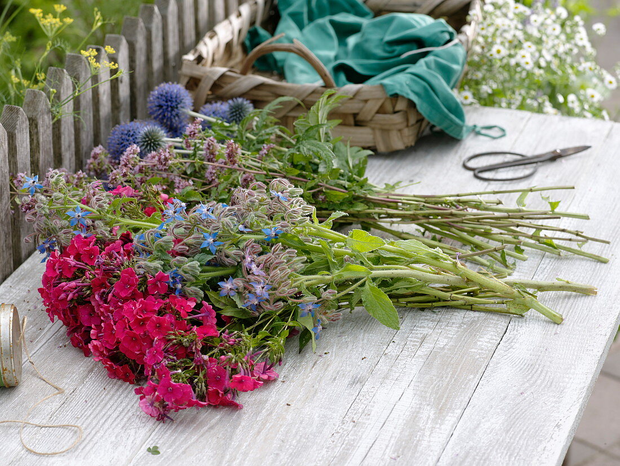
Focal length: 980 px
(1) The green leaf at (419, 249) vs the spot at pixel (117, 91): is the first one farther from the camera?
Solution: No.
(2) Which of the bouquet of flowers at (239, 255) or the basket handle at (292, 49) is the shorter distance from the camera?
Solution: bouquet of flowers
(3) Judge whether the weathered fence slat at (80, 108) lies more than 68 cm away from the camera.
Solution: Yes.
(4) Depth of the scissors from the viewer in centimeters? Leave out the unit.
Solution: 118.3
